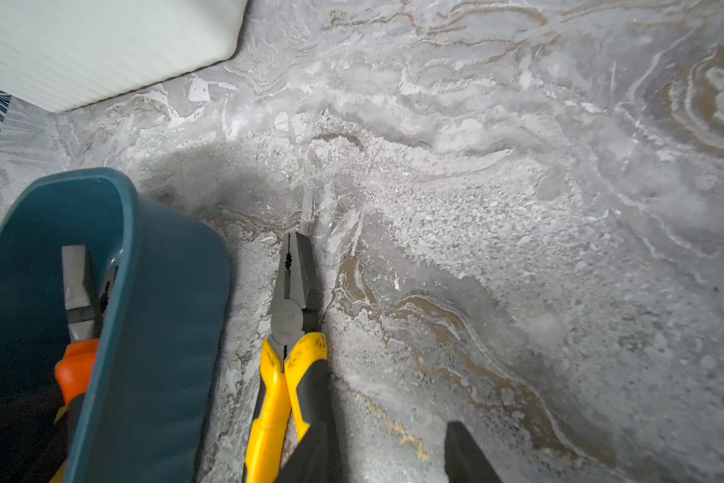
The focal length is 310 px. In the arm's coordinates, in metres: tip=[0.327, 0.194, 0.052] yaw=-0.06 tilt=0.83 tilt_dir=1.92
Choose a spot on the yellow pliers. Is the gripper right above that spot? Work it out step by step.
Yellow pliers: pixel (295, 349)
Going straight down, the gripper lands at: (430, 419)
Gap right in the image ~ -0.059 m
Gap up in the image ~ 0.027 m
Image right, in the arm's axes = (cos(yaw), sin(yaw)) = (cos(-0.06), sin(-0.06)) = (0.998, -0.060)
Image up, in the arm's axes = (-sin(yaw), cos(yaw)) = (0.060, 0.998)
Move = gap right * image right + gap up * image up = -0.059 * (0.998, -0.060) + 0.027 * (0.060, 0.998) = (-0.057, 0.030) m
New position = tip + move = (0.327, 0.194) + (-0.057, 0.030) = (0.270, 0.224) m
Length of the move = sqrt((-0.057)**2 + 0.030**2) = 0.064 m
Lined up (within 0.02 m)? 0.064 >= 0.02, so no
